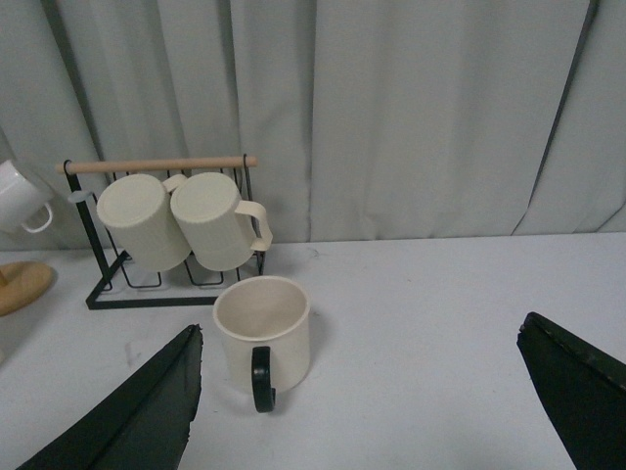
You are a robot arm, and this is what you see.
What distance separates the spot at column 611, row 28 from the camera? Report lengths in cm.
44.7 centimeters

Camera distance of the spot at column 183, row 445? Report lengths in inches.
3.4 inches

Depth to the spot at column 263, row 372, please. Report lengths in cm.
31.4 centimeters

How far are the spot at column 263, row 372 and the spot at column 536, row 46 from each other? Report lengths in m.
0.477 meters

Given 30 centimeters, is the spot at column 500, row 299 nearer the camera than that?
no

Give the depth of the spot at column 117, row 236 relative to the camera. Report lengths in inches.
16.8 inches

